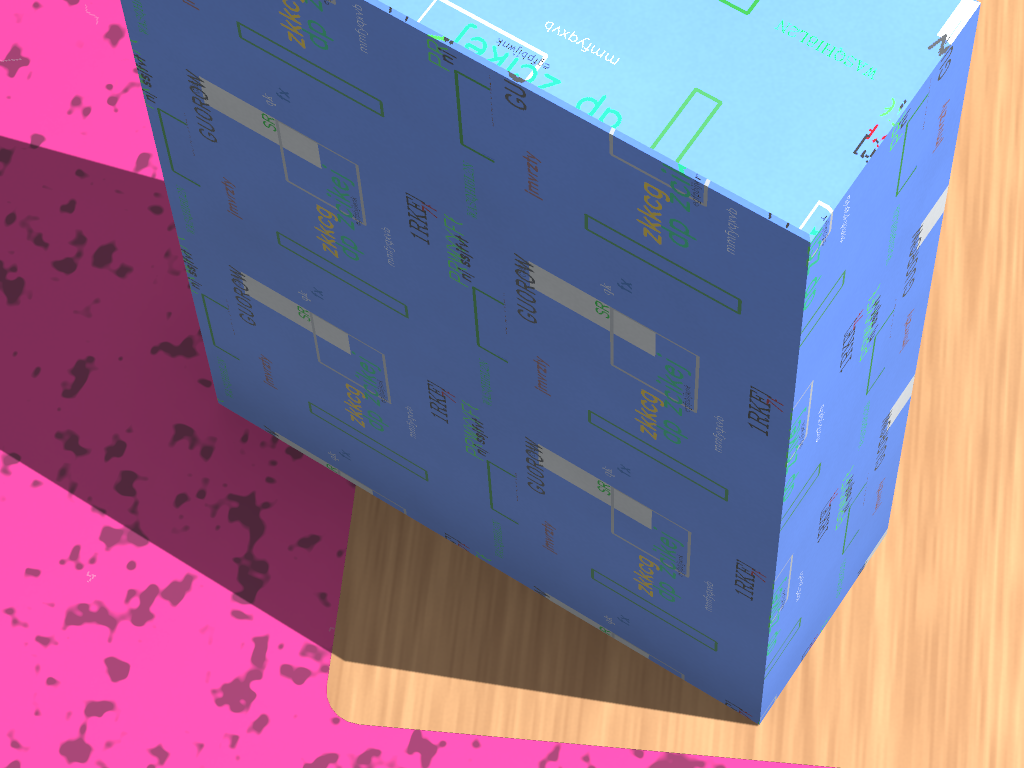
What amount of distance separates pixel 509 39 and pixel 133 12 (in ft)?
0.31

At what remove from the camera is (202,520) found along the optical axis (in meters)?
0.72

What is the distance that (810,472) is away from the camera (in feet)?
1.97

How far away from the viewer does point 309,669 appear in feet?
2.30

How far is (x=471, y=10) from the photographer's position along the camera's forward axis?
52.7cm

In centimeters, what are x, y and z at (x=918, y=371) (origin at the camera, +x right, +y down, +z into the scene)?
(9.3, -0.3, 72.9)

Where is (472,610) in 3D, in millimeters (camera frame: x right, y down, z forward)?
(-9, 50, 705)

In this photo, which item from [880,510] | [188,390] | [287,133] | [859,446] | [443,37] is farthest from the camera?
[188,390]

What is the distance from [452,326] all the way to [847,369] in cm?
8.1

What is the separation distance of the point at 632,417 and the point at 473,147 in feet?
0.25

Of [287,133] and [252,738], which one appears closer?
[287,133]

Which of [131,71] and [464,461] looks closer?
[464,461]

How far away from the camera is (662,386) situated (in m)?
0.58

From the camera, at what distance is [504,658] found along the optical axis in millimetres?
700

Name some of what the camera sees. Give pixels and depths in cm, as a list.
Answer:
- box (580,281): 56.6 cm

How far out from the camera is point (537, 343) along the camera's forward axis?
59.9 cm

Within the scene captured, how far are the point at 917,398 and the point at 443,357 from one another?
0.469 ft

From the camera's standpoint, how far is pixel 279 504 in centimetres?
71.9
